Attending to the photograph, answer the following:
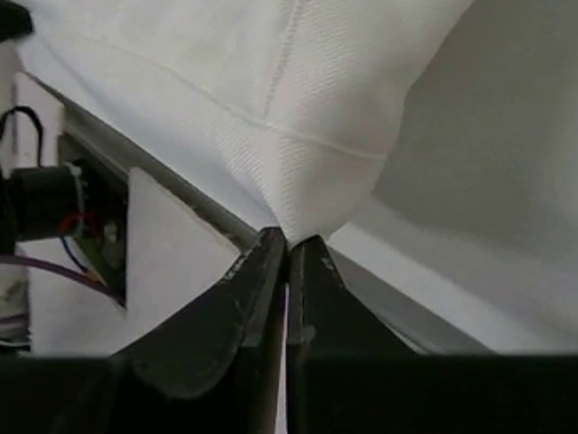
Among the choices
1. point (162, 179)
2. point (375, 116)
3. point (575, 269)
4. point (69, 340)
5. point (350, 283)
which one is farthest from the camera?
point (69, 340)

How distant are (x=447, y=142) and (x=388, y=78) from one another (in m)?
0.075

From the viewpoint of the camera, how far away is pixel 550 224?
0.192 metres

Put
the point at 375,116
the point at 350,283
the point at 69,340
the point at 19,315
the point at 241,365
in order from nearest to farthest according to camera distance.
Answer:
1. the point at 241,365
2. the point at 375,116
3. the point at 350,283
4. the point at 69,340
5. the point at 19,315

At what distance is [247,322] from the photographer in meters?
0.091

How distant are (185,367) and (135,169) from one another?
0.429 meters

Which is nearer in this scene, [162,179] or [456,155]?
[456,155]

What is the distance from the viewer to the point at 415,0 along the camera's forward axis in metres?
0.155

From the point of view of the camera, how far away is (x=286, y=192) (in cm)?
14.8

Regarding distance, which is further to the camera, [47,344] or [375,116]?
[47,344]

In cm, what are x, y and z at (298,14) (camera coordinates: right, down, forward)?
(0.2, -4.8, 15.4)

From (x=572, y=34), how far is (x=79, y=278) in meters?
0.485

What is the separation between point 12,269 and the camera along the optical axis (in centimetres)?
93.3

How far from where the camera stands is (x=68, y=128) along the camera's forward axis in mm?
629

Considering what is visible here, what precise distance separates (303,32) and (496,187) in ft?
0.294

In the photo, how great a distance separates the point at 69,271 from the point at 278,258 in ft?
1.613

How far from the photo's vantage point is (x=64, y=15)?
338 millimetres

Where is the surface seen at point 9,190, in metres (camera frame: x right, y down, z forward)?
(-0.229, -0.022, 0.548)

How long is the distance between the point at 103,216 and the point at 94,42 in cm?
28.3

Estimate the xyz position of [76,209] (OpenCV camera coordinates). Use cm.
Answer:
(-18.1, -0.7, 57.1)

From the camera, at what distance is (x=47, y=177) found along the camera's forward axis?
570 millimetres

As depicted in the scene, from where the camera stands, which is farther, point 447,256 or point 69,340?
point 69,340

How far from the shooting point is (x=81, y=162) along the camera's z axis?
597 millimetres
